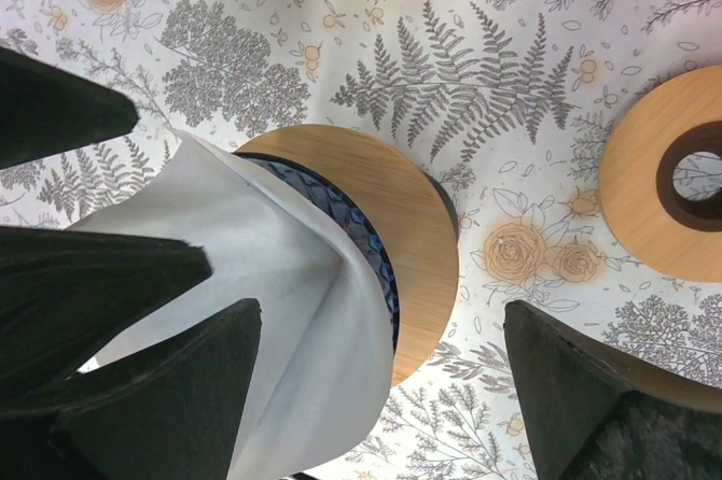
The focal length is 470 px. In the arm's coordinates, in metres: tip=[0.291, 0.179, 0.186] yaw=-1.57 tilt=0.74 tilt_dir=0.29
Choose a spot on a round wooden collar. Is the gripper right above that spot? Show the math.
Round wooden collar: pixel (358, 161)
Where the gripper would land: (381, 310)
Gap right in the picture ≈ -0.019 m
Gap up in the picture ≈ 0.048 m
Picture right, in the arm's axes = (cos(yaw), sin(yaw)) = (cos(-1.57), sin(-1.57)) = (0.001, -1.000)
Picture up, in the arm's axes = (-sin(yaw), cos(yaw)) = (1.000, 0.001)
Move = gap right × picture right + gap up × picture up = -0.019 × (0.001, -1.000) + 0.048 × (1.000, 0.001) = (0.048, 0.019) m
New position = tip + move = (0.291, 0.179) + (0.048, 0.019) = (0.339, 0.198) m
Length of the move = √(0.048² + 0.019²) = 0.052 m
Lined up (within 0.02 m)? 0.052 ≥ 0.02, so no
